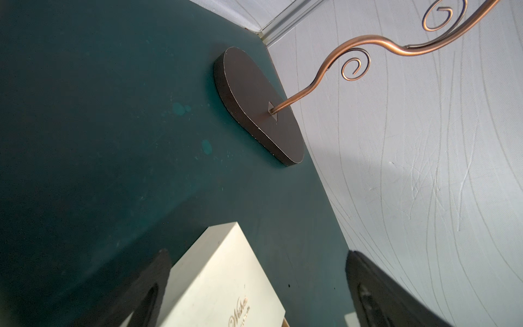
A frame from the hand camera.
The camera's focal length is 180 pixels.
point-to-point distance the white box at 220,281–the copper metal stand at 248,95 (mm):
205
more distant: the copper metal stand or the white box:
copper metal stand
